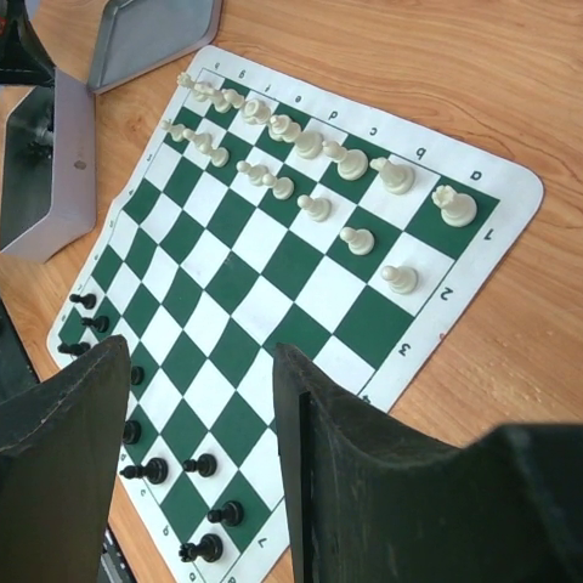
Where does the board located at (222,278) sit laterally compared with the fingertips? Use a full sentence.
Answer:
I need to move sideways to line up with the board, and the move is 0.8 centimeters right.
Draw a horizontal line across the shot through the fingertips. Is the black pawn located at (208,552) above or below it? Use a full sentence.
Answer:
The black pawn located at (208,552) appears below the fingertips in the shot.
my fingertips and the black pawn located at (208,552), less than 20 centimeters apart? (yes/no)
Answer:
No.
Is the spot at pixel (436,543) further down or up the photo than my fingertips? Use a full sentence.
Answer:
In the photo, the spot at pixel (436,543) appears further down.
